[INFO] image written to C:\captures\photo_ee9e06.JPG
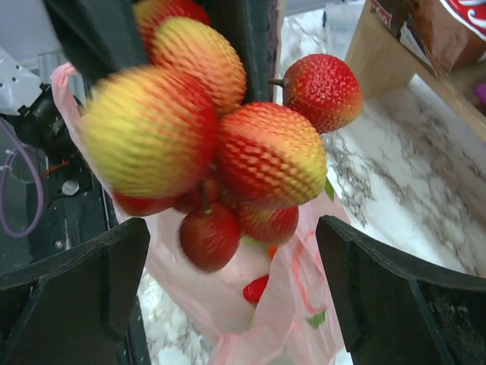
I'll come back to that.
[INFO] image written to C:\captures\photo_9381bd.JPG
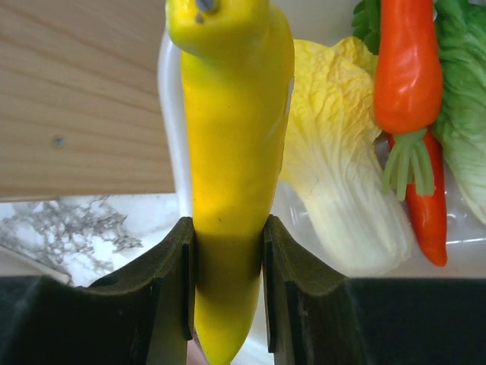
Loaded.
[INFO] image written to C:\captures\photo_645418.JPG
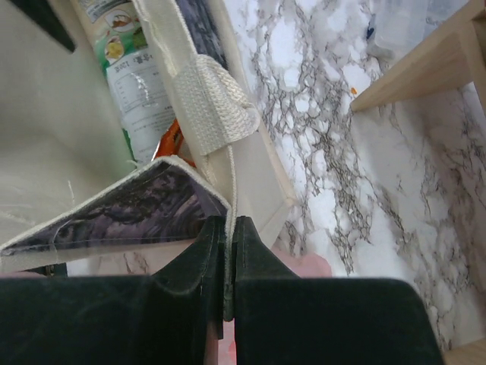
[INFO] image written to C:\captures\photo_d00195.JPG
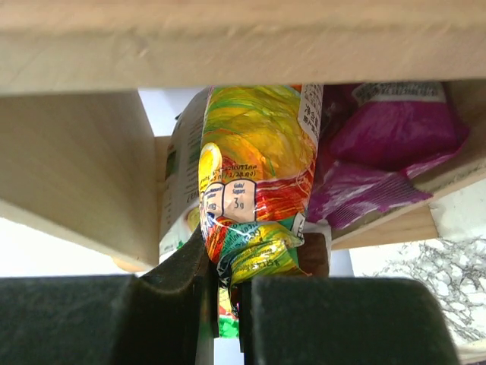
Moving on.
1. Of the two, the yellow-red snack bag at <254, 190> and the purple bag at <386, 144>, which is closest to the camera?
The yellow-red snack bag.
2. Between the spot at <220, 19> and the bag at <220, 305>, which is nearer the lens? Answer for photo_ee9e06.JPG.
The spot at <220, 19>.
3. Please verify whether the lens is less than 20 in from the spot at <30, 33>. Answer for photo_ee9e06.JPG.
Nope.
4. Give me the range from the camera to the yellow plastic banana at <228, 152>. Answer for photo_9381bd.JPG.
3.8 in.
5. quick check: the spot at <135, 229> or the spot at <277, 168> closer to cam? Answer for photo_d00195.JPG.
The spot at <277, 168>.
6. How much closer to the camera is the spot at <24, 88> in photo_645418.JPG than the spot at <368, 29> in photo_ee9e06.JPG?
5.5 in.
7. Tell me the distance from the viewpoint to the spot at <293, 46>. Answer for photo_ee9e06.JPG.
27.3 in.
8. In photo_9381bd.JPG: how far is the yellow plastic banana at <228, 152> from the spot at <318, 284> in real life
1.9 in.
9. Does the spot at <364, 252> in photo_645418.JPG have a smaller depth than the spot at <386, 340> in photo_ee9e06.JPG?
Nope.
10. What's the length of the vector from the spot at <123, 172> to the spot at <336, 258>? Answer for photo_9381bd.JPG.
7.4 in.
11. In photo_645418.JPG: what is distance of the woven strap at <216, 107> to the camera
4.9 in.
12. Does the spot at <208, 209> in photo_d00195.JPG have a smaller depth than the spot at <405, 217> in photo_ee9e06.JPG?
Yep.
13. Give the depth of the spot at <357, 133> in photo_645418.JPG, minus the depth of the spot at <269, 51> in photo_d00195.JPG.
15.6 in.
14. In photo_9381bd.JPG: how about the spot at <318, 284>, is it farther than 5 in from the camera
Nope.
